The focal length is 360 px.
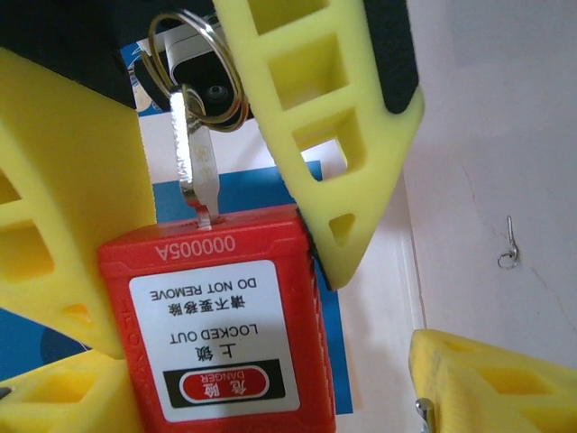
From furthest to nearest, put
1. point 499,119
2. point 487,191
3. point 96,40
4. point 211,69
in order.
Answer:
point 487,191, point 499,119, point 211,69, point 96,40

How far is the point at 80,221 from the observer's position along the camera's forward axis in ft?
0.20

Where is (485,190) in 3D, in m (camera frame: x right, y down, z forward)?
(0.169, -0.022, 0.303)

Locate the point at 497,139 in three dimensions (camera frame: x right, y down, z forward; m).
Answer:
(0.162, -0.059, 0.273)

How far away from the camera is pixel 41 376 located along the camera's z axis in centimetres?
6.8

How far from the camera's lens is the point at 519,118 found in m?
0.24

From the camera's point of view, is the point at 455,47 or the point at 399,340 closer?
the point at 455,47

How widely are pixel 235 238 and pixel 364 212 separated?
0.075 feet

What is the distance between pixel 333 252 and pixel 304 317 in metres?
0.01

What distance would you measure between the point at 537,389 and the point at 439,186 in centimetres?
37.5

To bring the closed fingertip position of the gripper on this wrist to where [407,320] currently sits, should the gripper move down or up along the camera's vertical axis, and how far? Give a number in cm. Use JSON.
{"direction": "down", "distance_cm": 13.3}

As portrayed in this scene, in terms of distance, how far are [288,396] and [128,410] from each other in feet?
0.10

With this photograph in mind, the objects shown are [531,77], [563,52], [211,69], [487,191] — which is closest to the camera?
[211,69]

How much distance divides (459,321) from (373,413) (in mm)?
260

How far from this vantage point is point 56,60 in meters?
0.07

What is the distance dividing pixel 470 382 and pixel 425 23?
1.380ft

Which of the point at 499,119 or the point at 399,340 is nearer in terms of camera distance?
the point at 499,119

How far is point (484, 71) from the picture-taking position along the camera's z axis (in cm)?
27.8

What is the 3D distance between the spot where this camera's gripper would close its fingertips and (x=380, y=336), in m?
0.52

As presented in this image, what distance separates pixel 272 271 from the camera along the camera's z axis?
0.06 m

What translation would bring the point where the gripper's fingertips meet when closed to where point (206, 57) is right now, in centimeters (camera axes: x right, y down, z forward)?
(-3.2, -9.2, 3.4)

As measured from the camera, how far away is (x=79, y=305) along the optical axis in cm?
6.7

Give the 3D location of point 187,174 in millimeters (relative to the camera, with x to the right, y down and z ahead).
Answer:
(-18, -7, 63)

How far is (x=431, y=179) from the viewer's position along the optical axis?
1.421 ft

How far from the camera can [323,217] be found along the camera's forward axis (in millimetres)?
62

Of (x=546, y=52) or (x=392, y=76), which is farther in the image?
(x=546, y=52)

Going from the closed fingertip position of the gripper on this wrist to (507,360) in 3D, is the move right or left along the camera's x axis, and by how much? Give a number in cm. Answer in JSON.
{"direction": "right", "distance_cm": 4.3}
